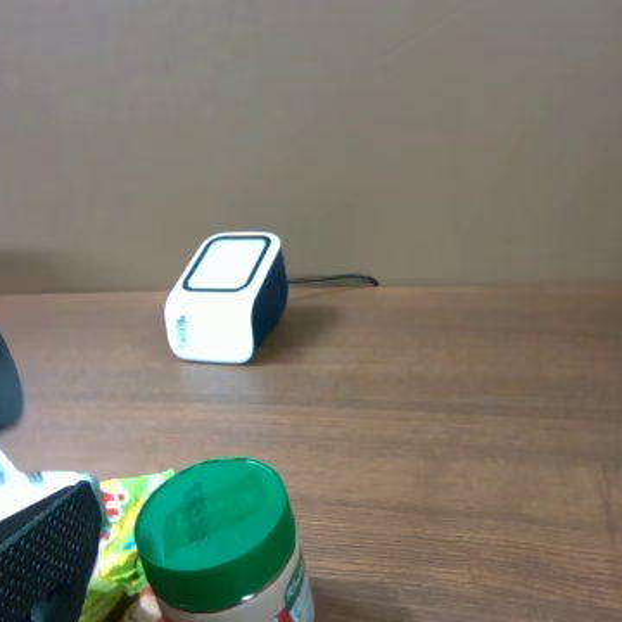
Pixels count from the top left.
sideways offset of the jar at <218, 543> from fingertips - left by 5.9 centimeters
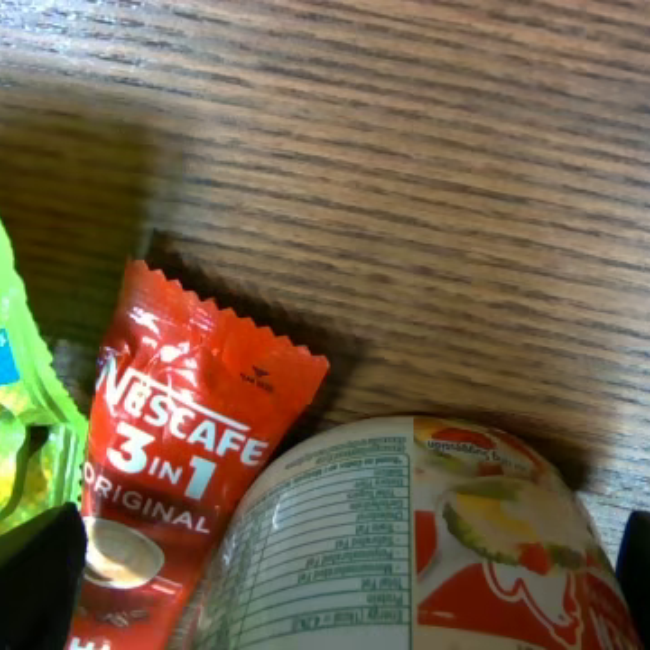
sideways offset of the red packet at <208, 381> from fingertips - left by 2.2 centimeters
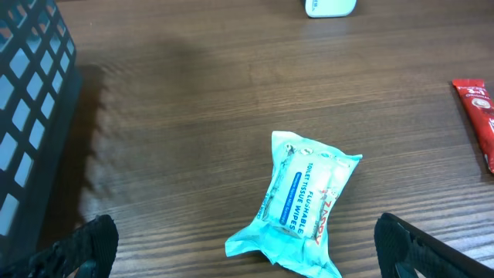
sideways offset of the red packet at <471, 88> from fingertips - right by 28.0 centimeters
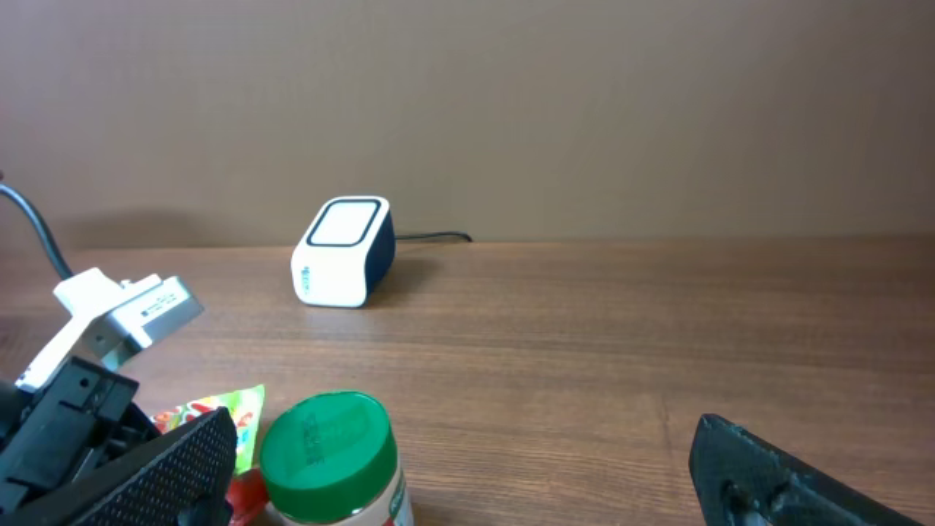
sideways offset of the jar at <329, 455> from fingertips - left by 6.4 centimeters
